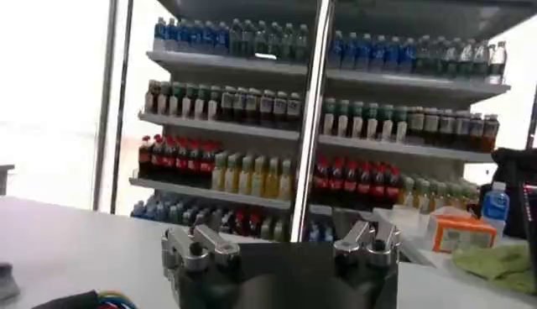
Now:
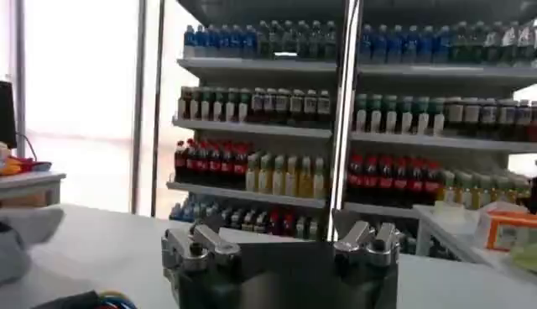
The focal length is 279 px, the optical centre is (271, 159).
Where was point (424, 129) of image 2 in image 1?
[388, 136]
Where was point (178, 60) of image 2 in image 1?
[147, 53]
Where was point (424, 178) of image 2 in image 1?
[386, 183]
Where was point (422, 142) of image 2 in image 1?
[385, 148]
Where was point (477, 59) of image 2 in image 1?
[438, 71]
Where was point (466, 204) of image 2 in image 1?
[423, 209]
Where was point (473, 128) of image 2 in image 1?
[432, 137]
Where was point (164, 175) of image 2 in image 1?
[127, 170]
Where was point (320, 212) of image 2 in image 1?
[286, 212]
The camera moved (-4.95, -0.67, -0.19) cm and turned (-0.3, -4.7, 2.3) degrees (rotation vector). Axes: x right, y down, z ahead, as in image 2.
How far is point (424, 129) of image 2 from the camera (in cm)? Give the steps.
In image 1: (388, 136)
Lens distortion: small
Without the rotation = (388, 136) rotated by (0.3, 4.7, -2.3) degrees = (415, 128)
Parallax in x = 415 − 424 = -9 px, too small to triangulate
Depth ≈ 134.0 cm
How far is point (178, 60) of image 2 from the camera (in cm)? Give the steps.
In image 1: (147, 53)
Lens distortion: small
Without the rotation = (147, 53) rotated by (0.3, 4.7, -2.3) degrees = (169, 59)
Parallax in x = 169 − 178 = -9 px, too small to triangulate
Depth ≈ 157.5 cm
